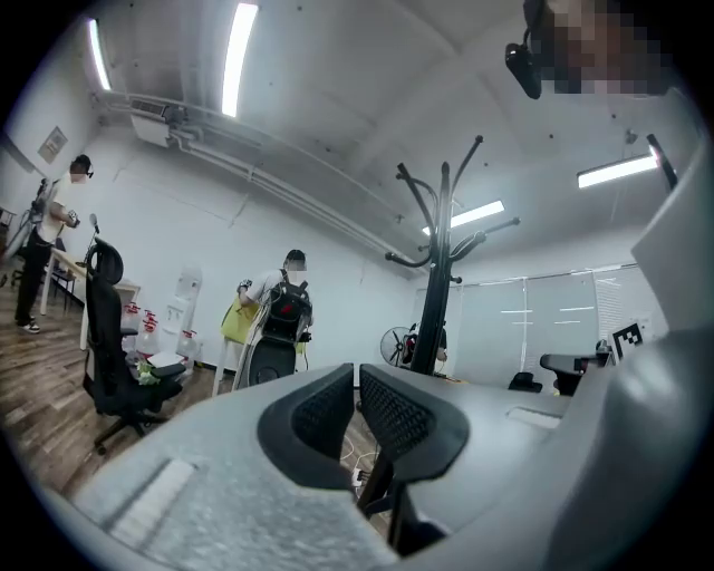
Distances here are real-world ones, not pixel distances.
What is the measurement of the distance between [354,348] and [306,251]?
6.619 feet

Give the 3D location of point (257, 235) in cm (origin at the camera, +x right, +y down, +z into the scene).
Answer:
(-159.6, -74.3, 240.6)

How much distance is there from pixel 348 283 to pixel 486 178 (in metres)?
3.117

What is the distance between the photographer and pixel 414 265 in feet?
1.419

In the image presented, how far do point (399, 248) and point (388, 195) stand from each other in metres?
1.171

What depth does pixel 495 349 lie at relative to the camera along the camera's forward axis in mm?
2154

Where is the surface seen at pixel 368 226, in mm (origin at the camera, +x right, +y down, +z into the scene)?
(227, -1123, 3301)

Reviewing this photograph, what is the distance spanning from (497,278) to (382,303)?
2.331 meters

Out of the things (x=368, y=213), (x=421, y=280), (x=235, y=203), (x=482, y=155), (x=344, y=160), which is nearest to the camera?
(x=482, y=155)

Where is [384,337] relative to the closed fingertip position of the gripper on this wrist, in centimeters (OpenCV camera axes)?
(54.6, 108.2, 324.4)

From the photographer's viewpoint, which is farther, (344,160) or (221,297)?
(344,160)

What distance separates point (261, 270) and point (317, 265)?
94.5 centimetres

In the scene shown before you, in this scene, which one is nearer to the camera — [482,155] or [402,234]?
[482,155]

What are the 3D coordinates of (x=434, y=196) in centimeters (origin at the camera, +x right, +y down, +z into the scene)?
(23.7, -26.3, 45.9)

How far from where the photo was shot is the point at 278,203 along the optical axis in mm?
2630

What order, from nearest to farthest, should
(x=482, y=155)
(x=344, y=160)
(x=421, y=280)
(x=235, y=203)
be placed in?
(x=482, y=155) → (x=235, y=203) → (x=344, y=160) → (x=421, y=280)

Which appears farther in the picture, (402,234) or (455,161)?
(402,234)

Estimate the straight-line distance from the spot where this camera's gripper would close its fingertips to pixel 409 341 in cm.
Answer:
194.3

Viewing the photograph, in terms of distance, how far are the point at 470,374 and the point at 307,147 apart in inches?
187.24

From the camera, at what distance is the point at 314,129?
214.3 cm

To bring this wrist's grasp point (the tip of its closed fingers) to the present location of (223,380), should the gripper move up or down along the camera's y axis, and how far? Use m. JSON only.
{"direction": "down", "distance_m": 1.267}

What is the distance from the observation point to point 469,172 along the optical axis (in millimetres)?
2175

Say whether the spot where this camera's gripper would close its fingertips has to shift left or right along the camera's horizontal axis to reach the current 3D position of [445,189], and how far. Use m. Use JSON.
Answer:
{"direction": "right", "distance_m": 0.259}

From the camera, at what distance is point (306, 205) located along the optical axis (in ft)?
8.157

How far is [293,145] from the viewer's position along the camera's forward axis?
1.745 metres

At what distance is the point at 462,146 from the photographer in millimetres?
1847

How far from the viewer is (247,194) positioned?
92.29 inches
